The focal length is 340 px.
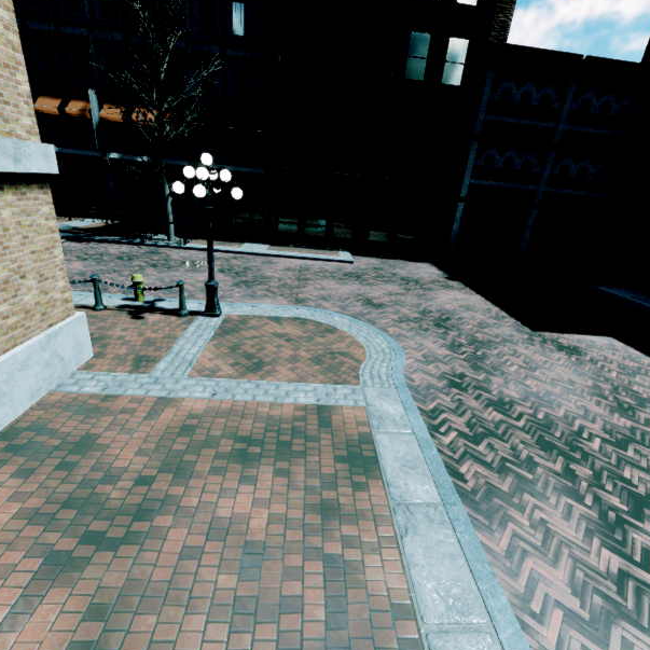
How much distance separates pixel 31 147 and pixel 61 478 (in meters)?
4.39

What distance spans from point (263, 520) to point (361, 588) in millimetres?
1185

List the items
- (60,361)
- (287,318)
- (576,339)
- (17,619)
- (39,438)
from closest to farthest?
(17,619) < (39,438) < (60,361) < (287,318) < (576,339)

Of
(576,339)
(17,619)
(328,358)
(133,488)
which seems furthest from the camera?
(576,339)

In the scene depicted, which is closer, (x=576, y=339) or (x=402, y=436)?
(x=402, y=436)

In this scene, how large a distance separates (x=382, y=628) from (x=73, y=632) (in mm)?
2456

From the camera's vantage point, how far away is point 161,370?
6.24m

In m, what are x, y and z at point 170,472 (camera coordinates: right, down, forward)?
(-1.86, 1.79, 4.19)

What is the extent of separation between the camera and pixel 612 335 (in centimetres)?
1060

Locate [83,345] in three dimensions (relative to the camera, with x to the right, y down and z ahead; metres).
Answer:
(-4.30, 0.37, 6.23)

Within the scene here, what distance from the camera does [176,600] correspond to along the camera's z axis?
2947mm

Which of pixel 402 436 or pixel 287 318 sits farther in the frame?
pixel 287 318

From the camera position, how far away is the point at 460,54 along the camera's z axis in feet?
52.9

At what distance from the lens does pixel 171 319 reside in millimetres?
8405

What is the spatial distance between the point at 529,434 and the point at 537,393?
1.61 metres

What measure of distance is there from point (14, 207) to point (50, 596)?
466 centimetres

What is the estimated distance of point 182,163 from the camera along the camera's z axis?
20.7m

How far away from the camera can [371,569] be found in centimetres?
331

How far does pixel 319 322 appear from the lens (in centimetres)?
935

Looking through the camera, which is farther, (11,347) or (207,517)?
(11,347)

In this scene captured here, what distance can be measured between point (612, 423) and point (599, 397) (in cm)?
98

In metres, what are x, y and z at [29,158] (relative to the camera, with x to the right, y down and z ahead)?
(-4.02, -2.26, 4.80)

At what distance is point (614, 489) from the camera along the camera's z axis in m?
4.68
